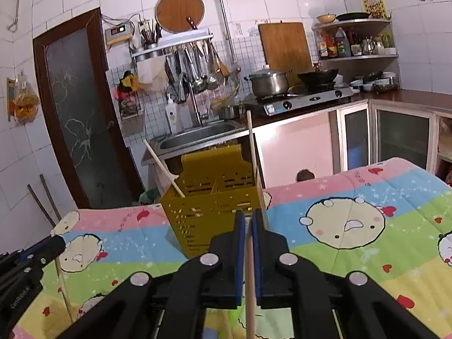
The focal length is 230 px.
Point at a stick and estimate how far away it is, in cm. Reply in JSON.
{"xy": [230, 336], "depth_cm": 20.6}
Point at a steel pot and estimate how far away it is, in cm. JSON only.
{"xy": [267, 81], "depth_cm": 136.4}
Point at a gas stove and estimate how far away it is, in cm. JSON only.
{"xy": [300, 96], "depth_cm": 137.4}
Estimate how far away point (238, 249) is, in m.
0.090
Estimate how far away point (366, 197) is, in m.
0.401
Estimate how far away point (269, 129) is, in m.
1.287
